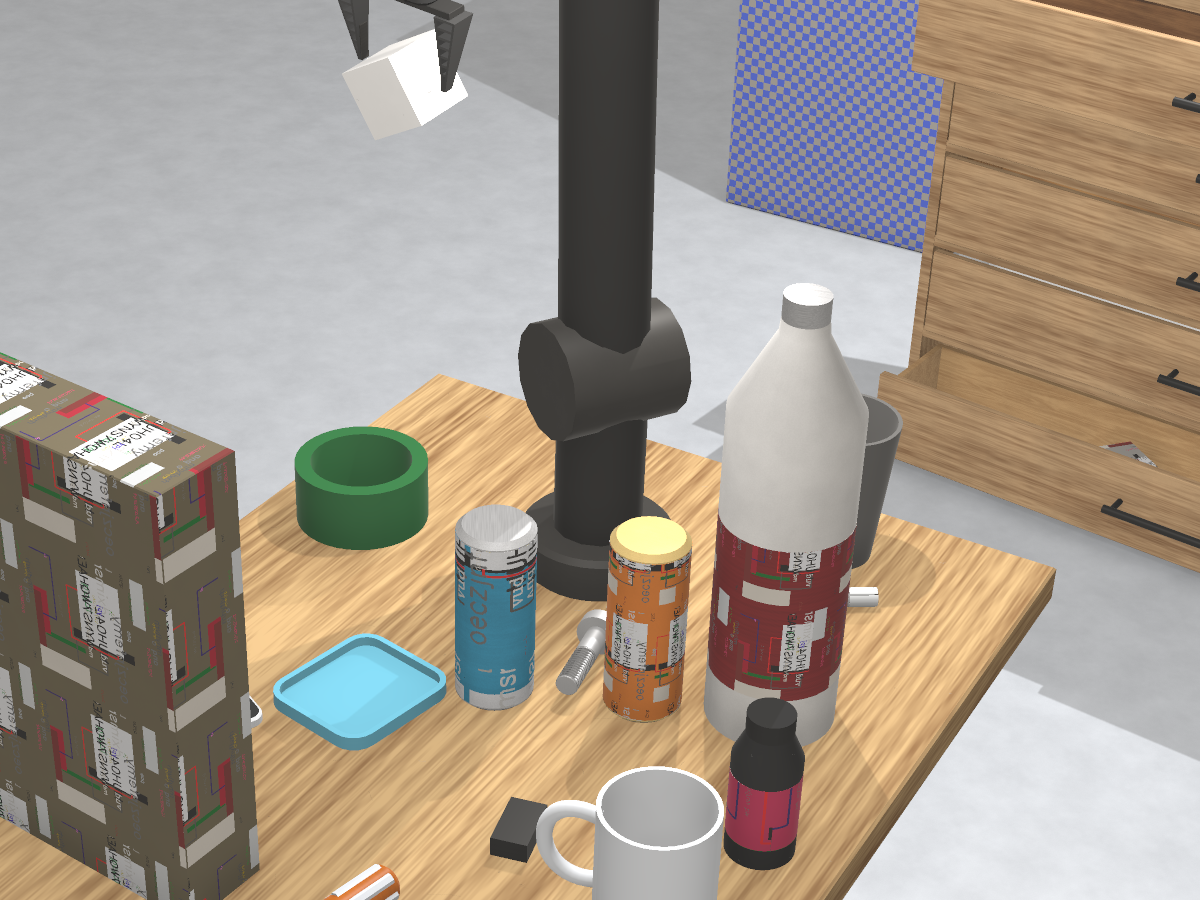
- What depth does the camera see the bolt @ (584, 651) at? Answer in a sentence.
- The bolt @ (584, 651) sits 146 centimeters from the camera.
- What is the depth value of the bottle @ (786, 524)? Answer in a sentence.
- The picture puts the bottle @ (786, 524) at a depth of 132 centimeters.
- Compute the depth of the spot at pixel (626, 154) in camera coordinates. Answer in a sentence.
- In this image, the depth of the spot at pixel (626, 154) is roughly 140 centimeters.
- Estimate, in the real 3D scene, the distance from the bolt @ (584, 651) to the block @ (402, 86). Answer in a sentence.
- Taking depth into account, the bolt @ (584, 651) and the block @ (402, 86) are 49 centimeters apart.
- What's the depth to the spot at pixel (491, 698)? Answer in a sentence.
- The estimated depth of the spot at pixel (491, 698) from the camera is 143 centimeters.
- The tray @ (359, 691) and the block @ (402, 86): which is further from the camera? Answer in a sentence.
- Between the tray @ (359, 691) and the block @ (402, 86), the one lying at greater depth is the block.
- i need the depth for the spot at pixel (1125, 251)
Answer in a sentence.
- The z-distance from the camera to the spot at pixel (1125, 251) is 271 centimeters.
